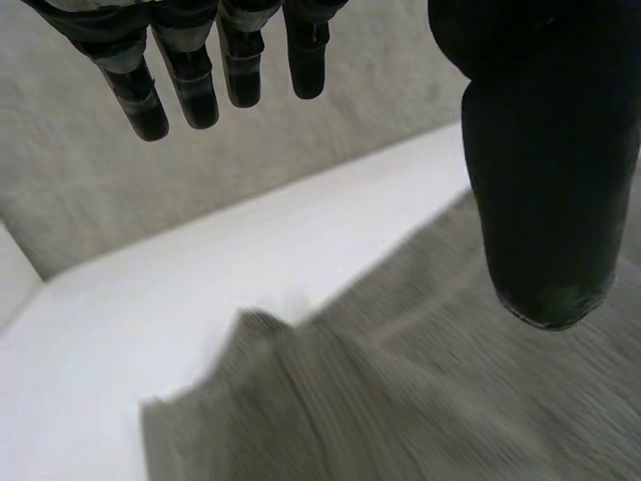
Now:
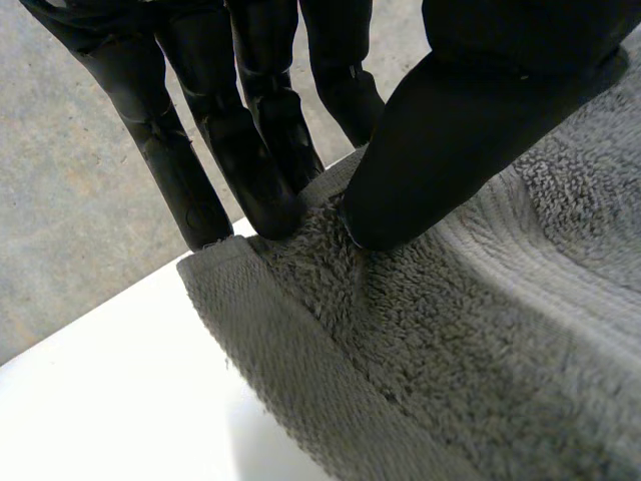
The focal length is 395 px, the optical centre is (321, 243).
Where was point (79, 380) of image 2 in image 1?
[126, 288]
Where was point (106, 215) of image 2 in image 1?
[161, 171]
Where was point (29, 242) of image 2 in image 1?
[102, 181]
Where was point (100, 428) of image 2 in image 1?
[138, 318]
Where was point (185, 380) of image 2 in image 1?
[197, 299]
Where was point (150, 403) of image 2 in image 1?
[172, 309]
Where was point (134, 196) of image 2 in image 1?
[184, 160]
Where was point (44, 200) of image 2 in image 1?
[118, 152]
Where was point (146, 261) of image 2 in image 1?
[185, 211]
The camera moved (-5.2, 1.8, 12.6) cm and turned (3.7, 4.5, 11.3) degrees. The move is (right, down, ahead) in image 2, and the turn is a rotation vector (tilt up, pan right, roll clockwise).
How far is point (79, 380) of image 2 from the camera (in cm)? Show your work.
In image 1: (126, 288)
Lens distortion: small
Corrected for the turn = (126, 288) rotated by (-3.7, -4.5, -11.3) degrees = (99, 359)
Parallax in y = 359 - 380 = -21 px
Pixels from centre = 359 - 243 = 116 px
Depth = (focal length * move down - pixels from centre * move ahead) / parallax = (395 * 1.8 - 116 * 12.6) / (-21) = (711 - 1461.6) / (-21) = -750.6 / (-21) = 35.7 cm
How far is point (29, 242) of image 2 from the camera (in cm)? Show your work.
In image 1: (102, 181)
Lens distortion: small
Corrected for the turn = (102, 181) rotated by (-3.7, -4.5, -11.3) degrees = (55, 253)
Parallax in x = 55 - 29 = 26 px
Pixels from centre = 55 - 321 = -266 px
Depth = (focal length * move right - pixels from centre * move ahead) / parallax = (395 * (-5.2) - (-266) * 12.6) / 26 = (-2054 - (-3351.6)) / 26 = 1297.6 / 26 = 49.9 cm
